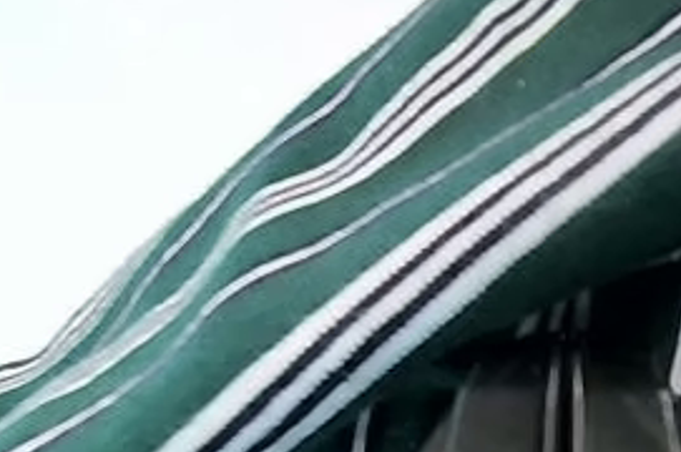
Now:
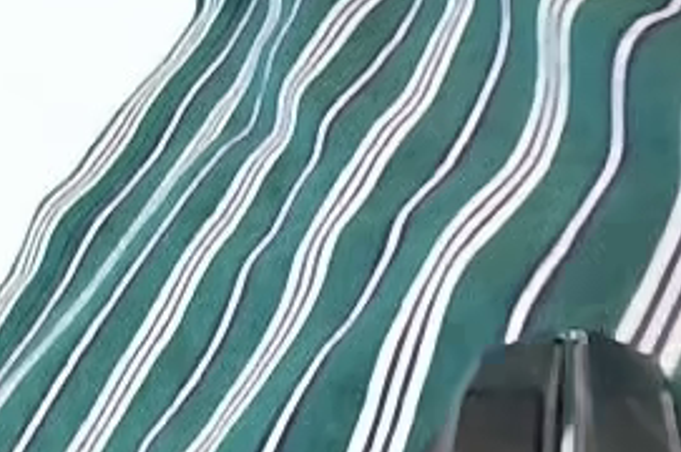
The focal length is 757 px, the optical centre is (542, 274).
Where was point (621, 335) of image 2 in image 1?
moved
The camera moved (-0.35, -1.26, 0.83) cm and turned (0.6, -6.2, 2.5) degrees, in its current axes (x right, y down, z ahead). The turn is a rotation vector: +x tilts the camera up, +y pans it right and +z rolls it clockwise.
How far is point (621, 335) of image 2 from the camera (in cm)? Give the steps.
Match in image 1: it moved, so can't triangulate
Estimated depth ≈ 9.9 cm
